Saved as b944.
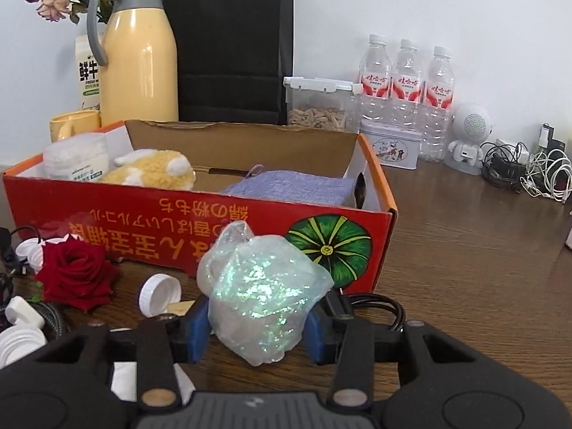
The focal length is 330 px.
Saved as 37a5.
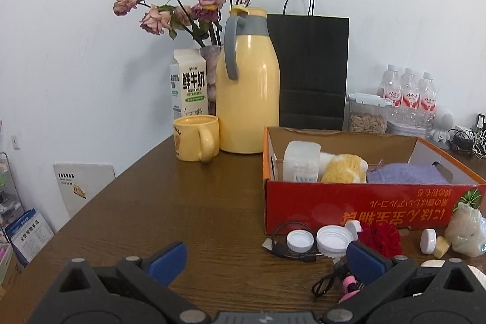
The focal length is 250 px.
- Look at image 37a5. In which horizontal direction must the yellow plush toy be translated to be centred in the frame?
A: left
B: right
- A
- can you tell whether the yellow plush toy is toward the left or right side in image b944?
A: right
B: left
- B
